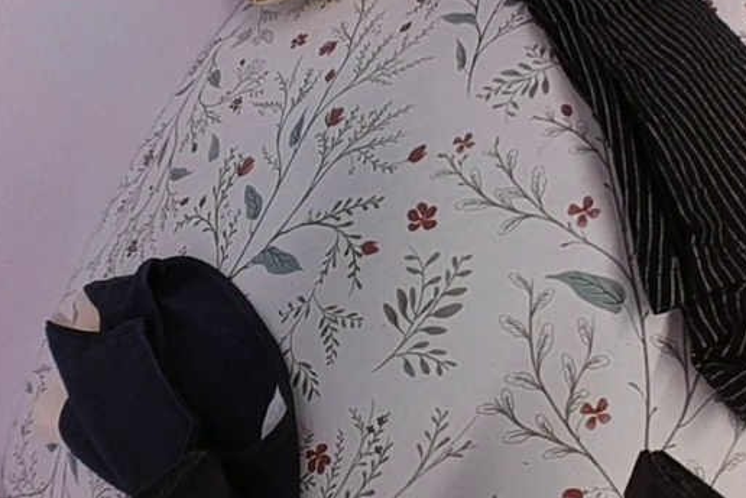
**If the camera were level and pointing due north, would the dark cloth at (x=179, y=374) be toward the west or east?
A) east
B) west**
B)

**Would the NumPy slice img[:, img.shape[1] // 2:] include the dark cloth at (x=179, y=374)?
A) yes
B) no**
B)

